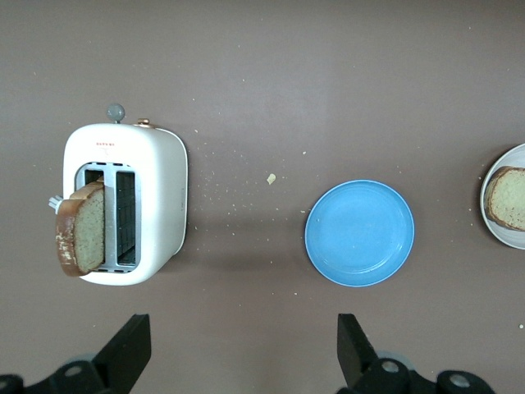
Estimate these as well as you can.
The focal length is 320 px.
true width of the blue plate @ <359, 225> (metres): 0.20
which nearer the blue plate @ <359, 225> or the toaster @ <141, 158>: toaster
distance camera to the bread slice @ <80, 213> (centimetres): 37
